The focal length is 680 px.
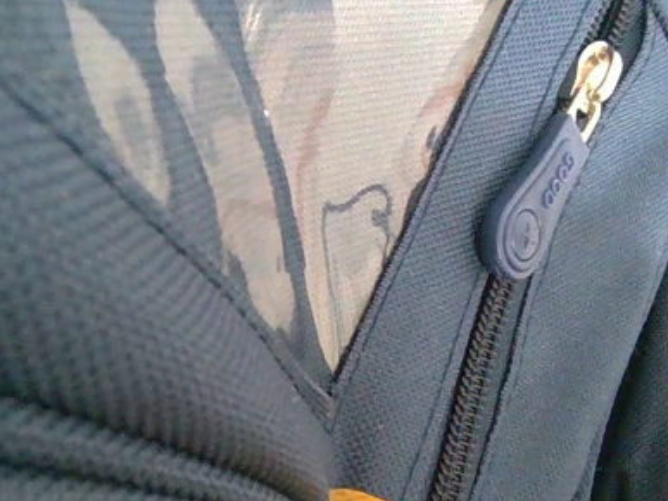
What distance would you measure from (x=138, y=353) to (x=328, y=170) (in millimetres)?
52

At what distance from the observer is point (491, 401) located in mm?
129

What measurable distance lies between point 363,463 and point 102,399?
0.069 m

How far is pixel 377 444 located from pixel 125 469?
6.7cm

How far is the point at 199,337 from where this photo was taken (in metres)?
0.062

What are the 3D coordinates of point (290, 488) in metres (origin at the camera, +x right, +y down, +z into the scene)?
(-0.005, 0.025, 0.071)

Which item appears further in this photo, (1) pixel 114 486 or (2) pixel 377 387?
(2) pixel 377 387

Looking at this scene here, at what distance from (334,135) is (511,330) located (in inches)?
2.20

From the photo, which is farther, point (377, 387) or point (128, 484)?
point (377, 387)

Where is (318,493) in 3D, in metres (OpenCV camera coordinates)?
(-0.002, 0.027, 0.075)

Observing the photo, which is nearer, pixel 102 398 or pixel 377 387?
pixel 102 398

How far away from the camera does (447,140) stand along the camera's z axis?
0.377 ft

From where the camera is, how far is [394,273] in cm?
11.2

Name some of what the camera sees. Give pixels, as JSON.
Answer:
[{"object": "clear window pocket", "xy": [321, 97]}]

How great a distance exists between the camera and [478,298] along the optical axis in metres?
0.124

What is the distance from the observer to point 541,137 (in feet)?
0.412

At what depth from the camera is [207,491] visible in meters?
0.060

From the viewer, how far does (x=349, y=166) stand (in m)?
0.103
